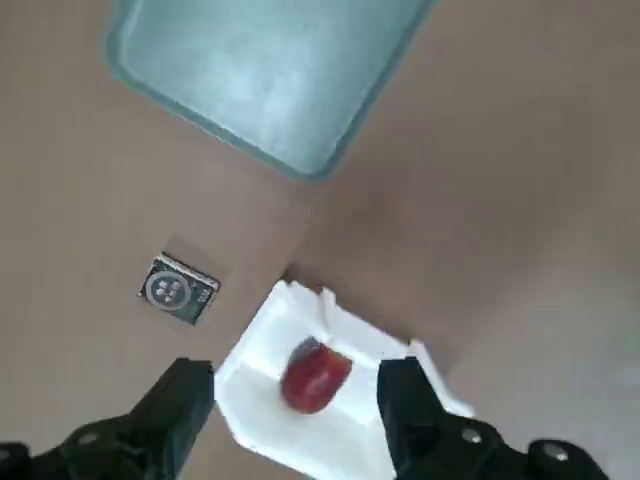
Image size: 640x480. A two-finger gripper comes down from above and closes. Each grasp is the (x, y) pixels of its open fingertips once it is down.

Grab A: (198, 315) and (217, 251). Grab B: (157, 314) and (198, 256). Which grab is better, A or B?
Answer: B

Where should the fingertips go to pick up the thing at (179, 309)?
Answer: [[147, 266], [210, 309]]

